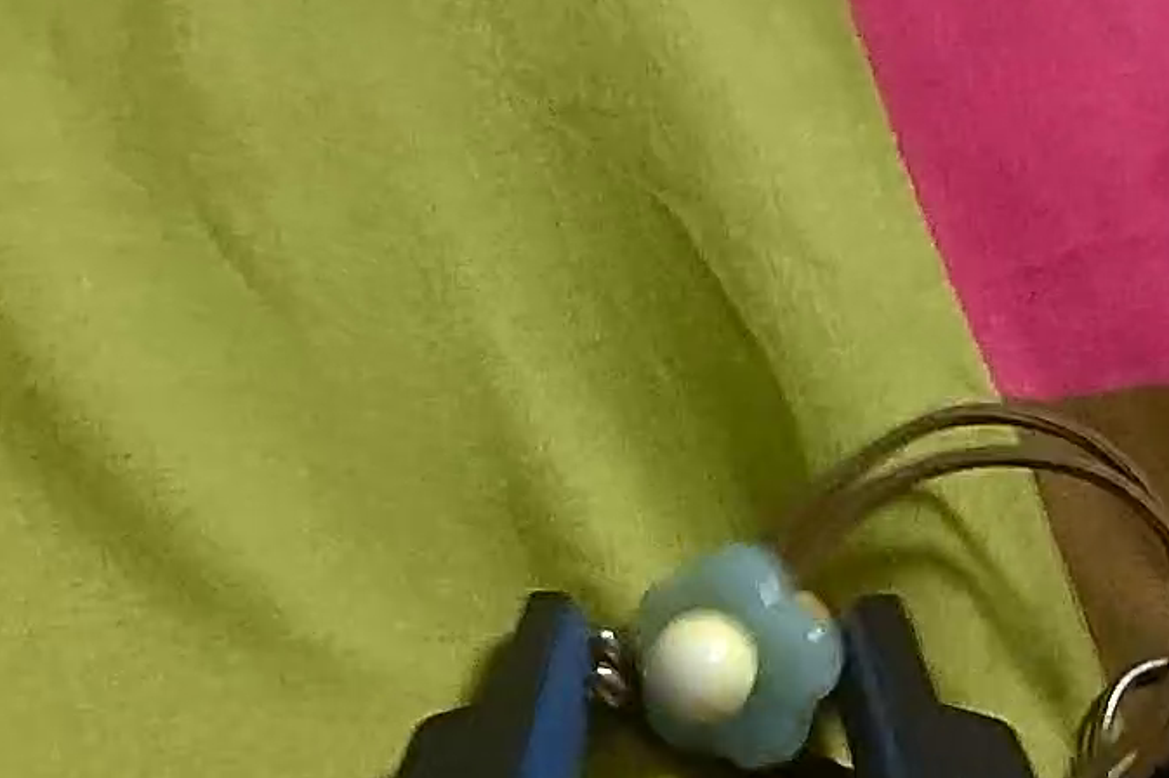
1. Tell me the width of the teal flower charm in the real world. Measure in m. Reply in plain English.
Around 0.021 metres across.
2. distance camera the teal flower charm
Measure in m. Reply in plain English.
Maybe 0.104 metres.
